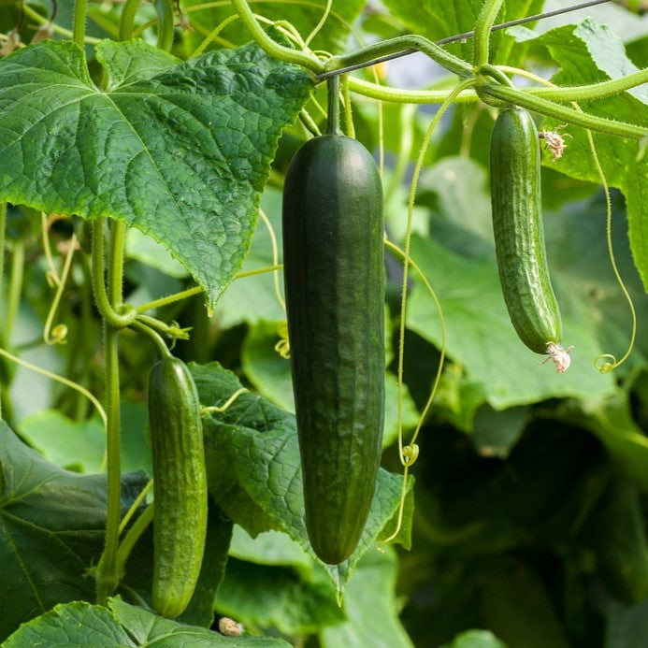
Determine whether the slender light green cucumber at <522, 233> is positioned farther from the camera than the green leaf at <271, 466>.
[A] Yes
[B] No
[B]
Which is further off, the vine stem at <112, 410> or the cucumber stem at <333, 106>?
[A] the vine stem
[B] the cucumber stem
[A]
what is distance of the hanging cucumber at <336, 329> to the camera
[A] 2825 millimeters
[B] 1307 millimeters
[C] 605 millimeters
[C]
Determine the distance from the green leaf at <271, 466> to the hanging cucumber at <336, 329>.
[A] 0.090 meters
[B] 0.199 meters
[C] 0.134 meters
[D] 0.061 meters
[C]
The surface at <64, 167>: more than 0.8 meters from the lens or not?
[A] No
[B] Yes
[A]
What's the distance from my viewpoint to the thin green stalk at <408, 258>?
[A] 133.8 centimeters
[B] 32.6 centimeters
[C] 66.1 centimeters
[C]
